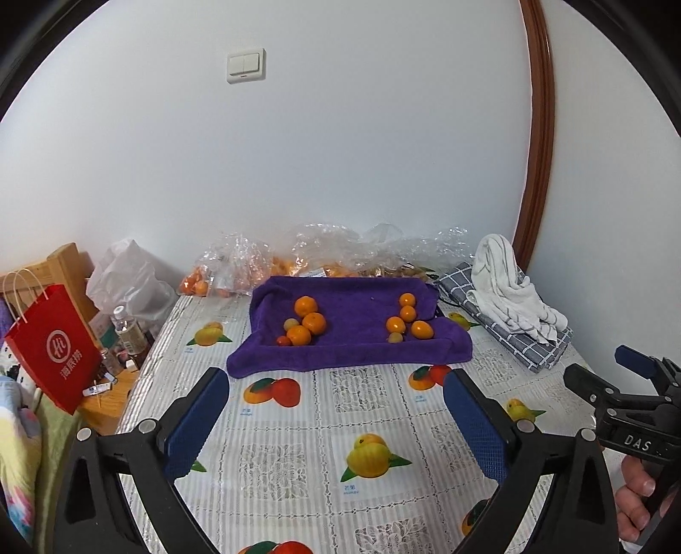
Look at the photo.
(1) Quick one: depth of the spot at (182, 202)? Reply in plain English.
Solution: The spot at (182, 202) lies at roughly 0.546 metres from the camera.
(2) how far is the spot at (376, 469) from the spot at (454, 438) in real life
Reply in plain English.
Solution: The vector from the spot at (454, 438) to the spot at (376, 469) has a length of 0.114 metres.
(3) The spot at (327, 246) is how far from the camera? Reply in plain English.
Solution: Looking through the camera, the spot at (327, 246) is about 0.585 metres away.
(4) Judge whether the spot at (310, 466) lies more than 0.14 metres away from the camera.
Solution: Yes.
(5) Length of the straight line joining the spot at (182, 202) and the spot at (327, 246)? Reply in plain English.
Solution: Measured point to point, the spot at (182, 202) and the spot at (327, 246) are 0.388 metres apart.
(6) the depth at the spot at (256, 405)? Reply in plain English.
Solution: The camera's distance to the spot at (256, 405) comes out to 0.324 metres.
